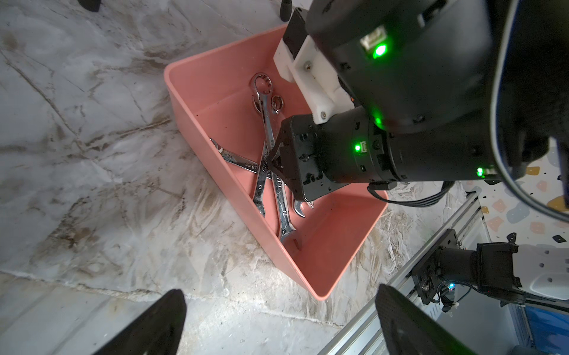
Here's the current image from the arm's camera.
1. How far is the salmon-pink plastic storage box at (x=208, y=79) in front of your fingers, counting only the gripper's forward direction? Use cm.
15.2 centimeters ahead.
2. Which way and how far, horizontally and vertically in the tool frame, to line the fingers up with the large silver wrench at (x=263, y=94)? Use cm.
Shift 2.3 centimeters to the left and 6.9 centimeters up.
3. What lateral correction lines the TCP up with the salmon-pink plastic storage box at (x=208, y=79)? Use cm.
Best guess: 7.0 centimeters to the left.
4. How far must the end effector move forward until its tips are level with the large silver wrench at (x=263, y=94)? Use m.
0.219 meters.
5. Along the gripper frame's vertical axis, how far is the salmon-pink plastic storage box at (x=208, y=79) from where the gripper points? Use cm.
It's 8.6 centimeters up.
